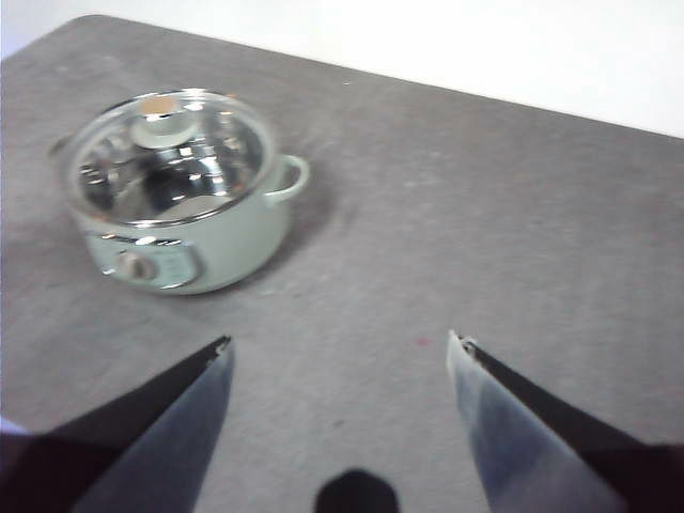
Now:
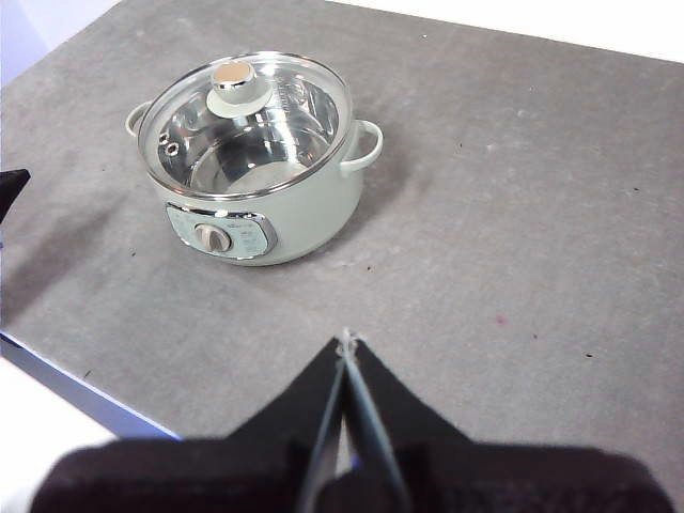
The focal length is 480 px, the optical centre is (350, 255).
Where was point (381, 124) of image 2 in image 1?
[306, 160]
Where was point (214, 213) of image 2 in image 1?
[138, 240]
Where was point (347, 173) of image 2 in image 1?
[273, 203]
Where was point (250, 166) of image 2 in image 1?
[175, 198]
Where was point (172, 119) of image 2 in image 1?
[95, 150]
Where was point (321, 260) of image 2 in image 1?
[249, 288]
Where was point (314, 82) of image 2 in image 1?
[242, 118]
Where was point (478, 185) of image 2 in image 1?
[399, 218]
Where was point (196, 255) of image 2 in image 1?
[118, 287]
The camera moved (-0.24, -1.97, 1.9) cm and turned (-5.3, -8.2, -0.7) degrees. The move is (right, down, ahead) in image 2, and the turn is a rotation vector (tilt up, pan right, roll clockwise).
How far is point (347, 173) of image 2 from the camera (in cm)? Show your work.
Same point in image 1: (273, 203)
Lens distortion: small
Corrected for the turn = (273, 203) rotated by (5.3, 8.2, 0.7) degrees = (343, 158)
Parallax in y = 158 - 173 = -15 px
Pixels from centre = 158 - 255 = -97 px
Depth = (focal length * move down - pixels from centre * move ahead) / parallax = (480 * (-1.97) - (-97) * 1.9) / (-15) = (-945.6 - (-184.3)) / (-15) = -761.3 / (-15) = 50.8 cm
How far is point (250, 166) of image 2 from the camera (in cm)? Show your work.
Same point in image 1: (175, 198)
Lens distortion: small
Corrected for the turn = (175, 198) rotated by (5.3, 8.2, 0.7) degrees = (248, 154)
Parallax in y = 154 - 166 = -12 px
Pixels from centre = 154 - 255 = -101 px
Depth = (focal length * move down - pixels from centre * move ahead) / parallax = (480 * (-1.97) - (-101) * 1.9) / (-12) = (-945.6 - (-191.9)) / (-12) = -753.7 / (-12) = 62.8 cm
